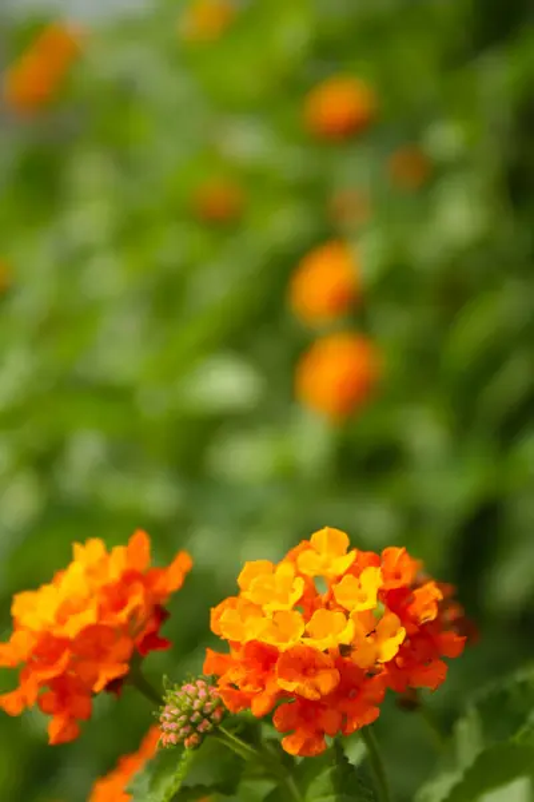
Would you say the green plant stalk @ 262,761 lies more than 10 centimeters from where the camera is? Yes
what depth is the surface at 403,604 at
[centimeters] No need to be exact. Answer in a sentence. In this image, the depth of the surface at 403,604 is roughly 25 centimeters.
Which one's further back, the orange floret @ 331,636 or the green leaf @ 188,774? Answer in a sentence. Of the orange floret @ 331,636 and the green leaf @ 188,774, the one sitting further away is the green leaf.
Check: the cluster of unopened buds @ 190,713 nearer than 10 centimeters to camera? No
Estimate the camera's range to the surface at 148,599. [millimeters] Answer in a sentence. Along the camera's viewing axis, the surface at 148,599 is 267 millimeters out.
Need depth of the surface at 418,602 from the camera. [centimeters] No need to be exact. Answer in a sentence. The range from the camera to the surface at 418,602 is 25 centimeters.
